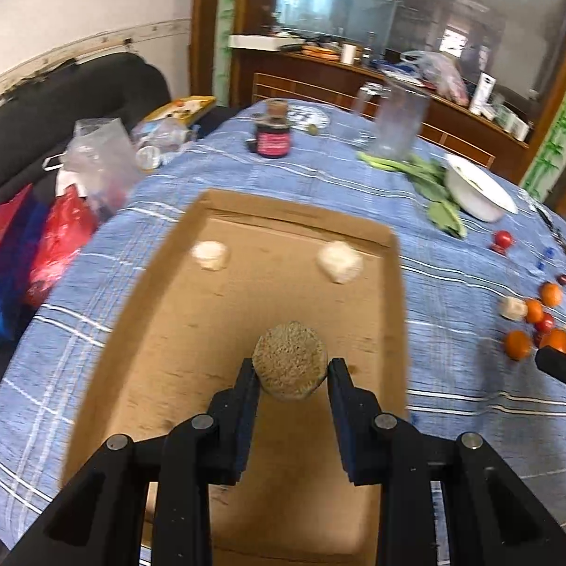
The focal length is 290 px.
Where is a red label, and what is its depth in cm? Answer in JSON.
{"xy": [268, 143], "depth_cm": 38.1}
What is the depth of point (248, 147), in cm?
39.5
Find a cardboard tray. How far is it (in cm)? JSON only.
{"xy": [294, 522], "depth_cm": 14.5}
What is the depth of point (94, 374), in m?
0.153
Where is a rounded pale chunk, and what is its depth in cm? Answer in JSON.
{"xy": [341, 262], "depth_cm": 25.0}
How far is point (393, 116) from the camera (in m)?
0.378
